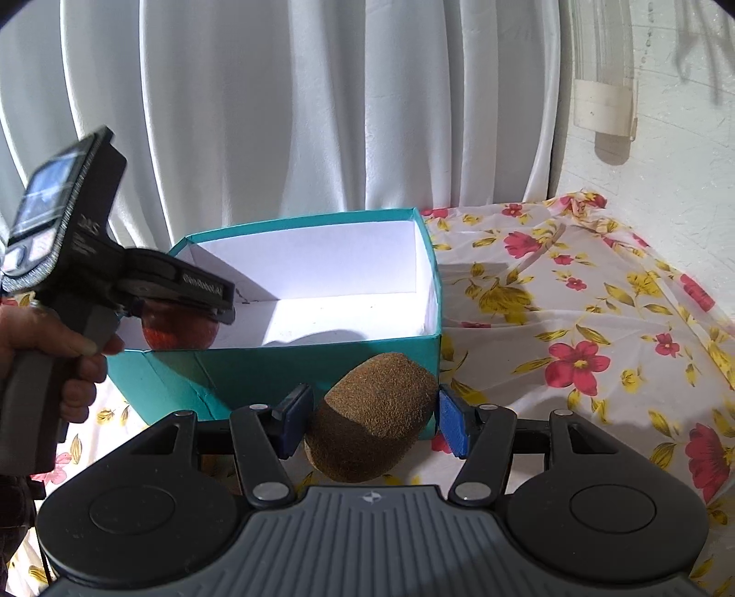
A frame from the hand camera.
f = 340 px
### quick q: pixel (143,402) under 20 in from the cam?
Yes.

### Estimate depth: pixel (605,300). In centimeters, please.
About 37 cm.

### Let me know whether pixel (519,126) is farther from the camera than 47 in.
No.

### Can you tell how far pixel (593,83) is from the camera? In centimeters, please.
About 34 cm.

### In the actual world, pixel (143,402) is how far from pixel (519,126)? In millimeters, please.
About 698 mm.

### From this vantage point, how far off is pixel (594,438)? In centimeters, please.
About 7 cm.

